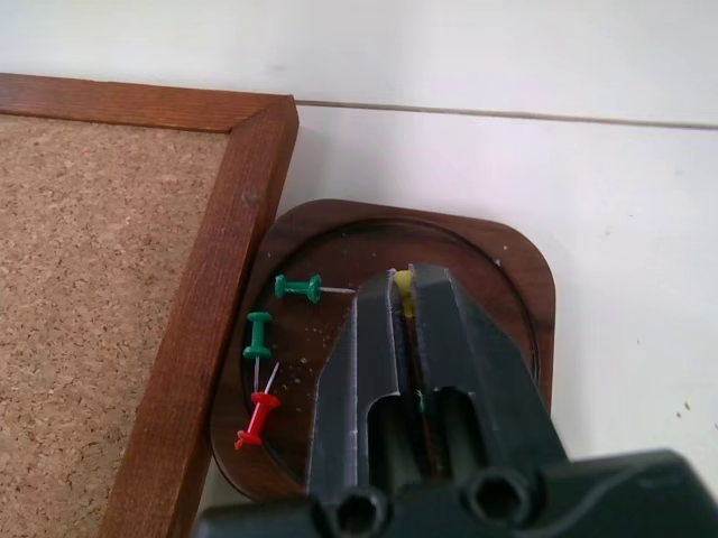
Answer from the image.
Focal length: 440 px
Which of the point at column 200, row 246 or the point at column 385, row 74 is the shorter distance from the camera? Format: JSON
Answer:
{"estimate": "point at column 200, row 246"}
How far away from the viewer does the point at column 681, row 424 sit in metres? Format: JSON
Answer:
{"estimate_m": 0.126}
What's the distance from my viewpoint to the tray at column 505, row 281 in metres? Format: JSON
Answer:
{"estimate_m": 0.138}
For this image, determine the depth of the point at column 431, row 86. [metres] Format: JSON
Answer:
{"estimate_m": 0.180}
